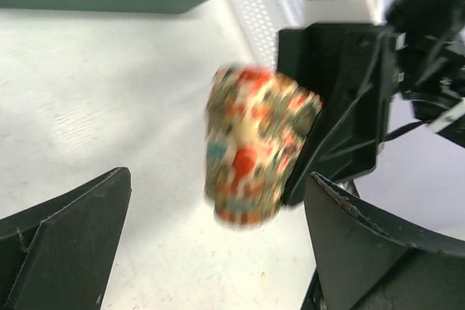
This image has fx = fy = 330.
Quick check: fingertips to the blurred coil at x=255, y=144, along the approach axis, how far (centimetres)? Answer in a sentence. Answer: The fingertips would come level with the blurred coil at x=255, y=144 after a forward move of 1.6 centimetres.
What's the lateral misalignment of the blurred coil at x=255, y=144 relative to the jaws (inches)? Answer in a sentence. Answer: To be in line with the blurred coil at x=255, y=144, the fingertips should slide 0.7 inches right.
